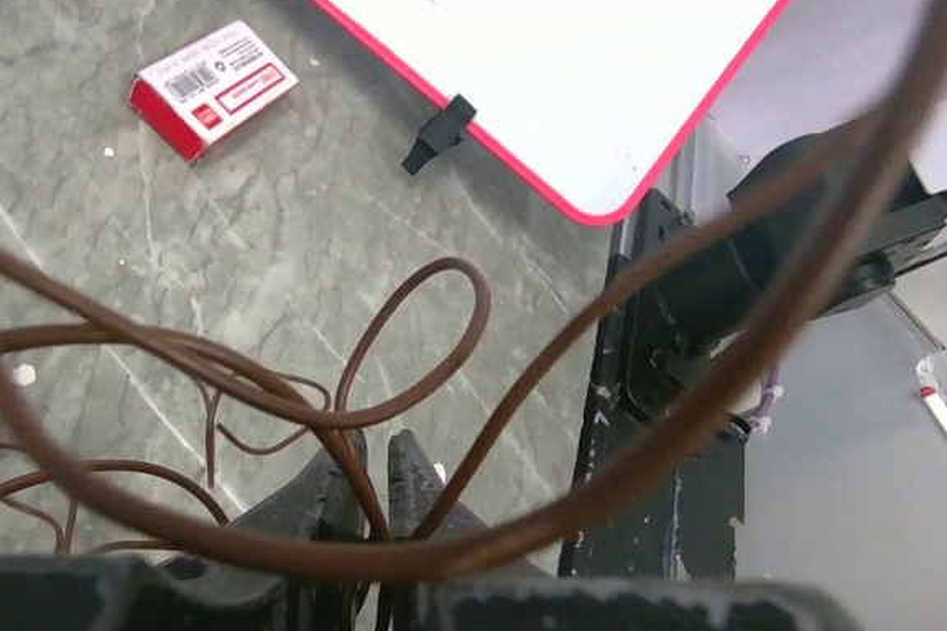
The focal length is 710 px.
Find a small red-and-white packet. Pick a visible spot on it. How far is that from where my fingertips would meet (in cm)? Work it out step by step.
Where the fingertips would meet: at (376, 444), depth ≈ 14.9 cm
Small red-and-white packet: at (211, 84), depth ≈ 29.0 cm
Forward = object depth - fingertip depth = 29.0 - 14.9 = 14.1 cm
Right of the fingertips ≈ -7.4 cm
Down from the fingertips ≈ -13.1 cm
Total distance = √(forward² + right² + down²) = √(14.1² + (-7.4)² + (-13.1)²) = 20.6 cm
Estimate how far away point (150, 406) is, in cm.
23.8
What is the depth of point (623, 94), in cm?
35.5
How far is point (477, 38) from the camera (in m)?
0.34
